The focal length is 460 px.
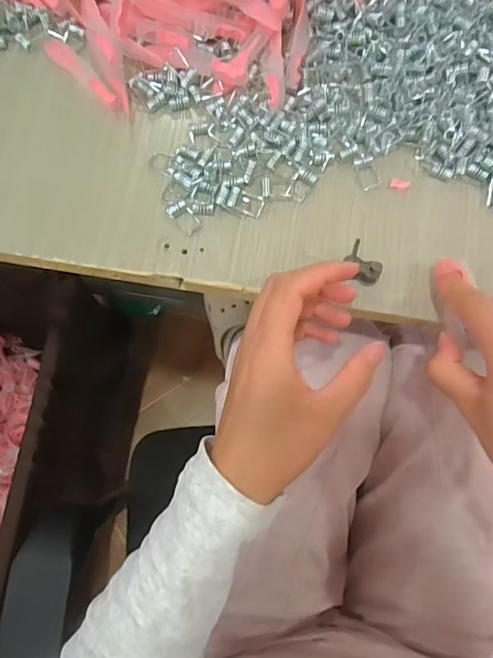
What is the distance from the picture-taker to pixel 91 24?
1.051 feet

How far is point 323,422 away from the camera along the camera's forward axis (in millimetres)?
229

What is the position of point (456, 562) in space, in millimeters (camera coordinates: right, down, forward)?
(154, 171, 336)

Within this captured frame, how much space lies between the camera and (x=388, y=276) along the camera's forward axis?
288 mm

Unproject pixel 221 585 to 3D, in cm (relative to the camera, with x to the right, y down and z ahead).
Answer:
(-1.4, 14.0, 25.0)

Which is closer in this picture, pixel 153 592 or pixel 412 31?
pixel 153 592

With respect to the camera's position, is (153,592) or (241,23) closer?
(153,592)

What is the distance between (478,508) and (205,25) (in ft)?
1.26

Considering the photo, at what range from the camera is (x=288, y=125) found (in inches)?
12.12

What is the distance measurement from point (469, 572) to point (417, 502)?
5.8 centimetres

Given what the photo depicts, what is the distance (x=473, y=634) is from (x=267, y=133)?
1.277 ft

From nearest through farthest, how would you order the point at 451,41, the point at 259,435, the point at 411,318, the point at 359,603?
the point at 259,435
the point at 411,318
the point at 451,41
the point at 359,603

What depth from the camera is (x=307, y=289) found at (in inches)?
9.04

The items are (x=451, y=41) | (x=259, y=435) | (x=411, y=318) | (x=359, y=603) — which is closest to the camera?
(x=259, y=435)

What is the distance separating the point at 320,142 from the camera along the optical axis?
30.5 centimetres

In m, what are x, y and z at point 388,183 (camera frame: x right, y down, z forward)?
(0.095, -0.097, 0.304)

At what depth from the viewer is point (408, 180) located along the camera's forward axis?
1.006 feet

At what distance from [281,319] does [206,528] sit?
0.359 ft

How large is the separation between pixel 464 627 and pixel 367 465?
0.435ft

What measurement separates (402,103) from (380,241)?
9.8 cm

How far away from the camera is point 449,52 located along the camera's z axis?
12.19 inches

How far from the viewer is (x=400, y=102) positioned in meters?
0.31

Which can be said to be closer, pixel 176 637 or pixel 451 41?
pixel 176 637
